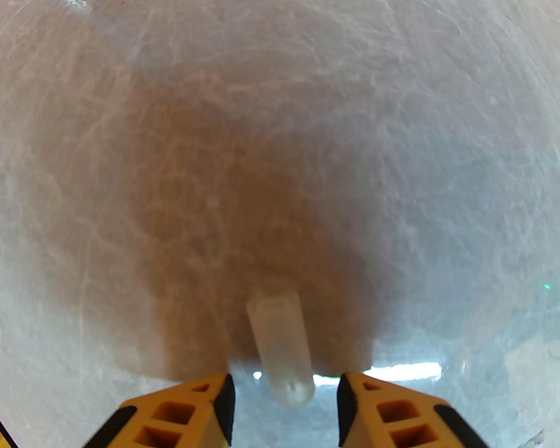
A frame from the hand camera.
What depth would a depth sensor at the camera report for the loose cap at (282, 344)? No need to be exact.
approximately 0.09 m

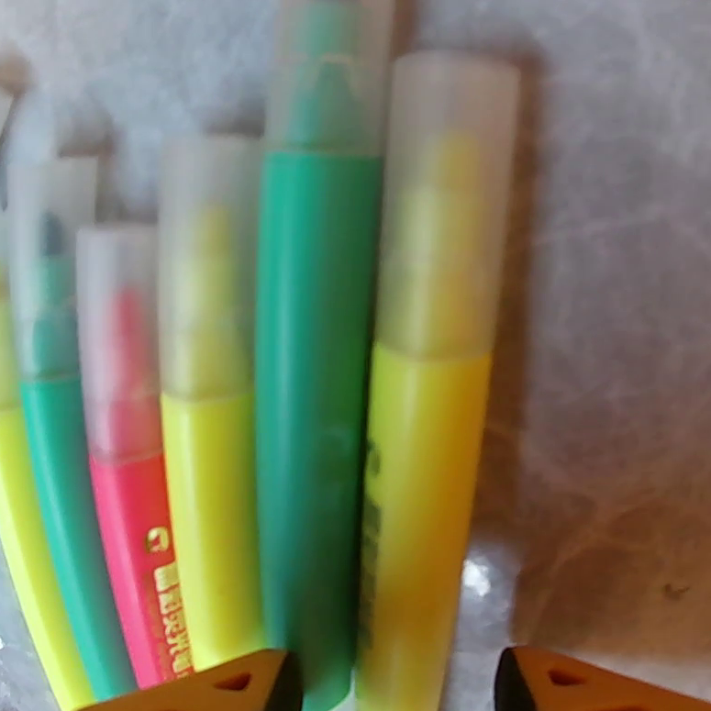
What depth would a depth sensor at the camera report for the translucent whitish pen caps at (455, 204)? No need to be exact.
approximately 0.07 m

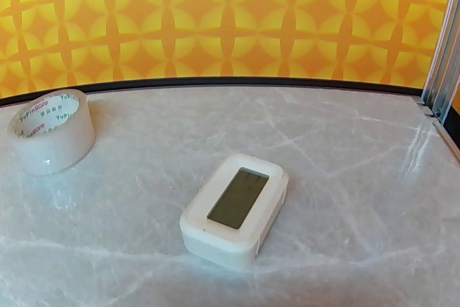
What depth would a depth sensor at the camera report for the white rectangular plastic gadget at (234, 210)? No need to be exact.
approximately 0.23 m

